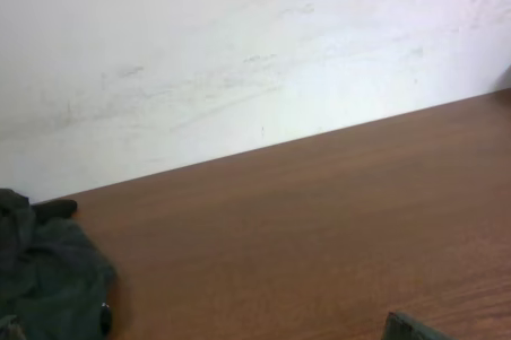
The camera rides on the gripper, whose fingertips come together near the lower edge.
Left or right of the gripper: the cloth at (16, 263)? left
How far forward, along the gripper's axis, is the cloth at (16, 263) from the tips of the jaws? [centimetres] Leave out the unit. 28.3
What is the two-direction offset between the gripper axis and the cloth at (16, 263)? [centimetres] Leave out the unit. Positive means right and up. -22.4, -18.0
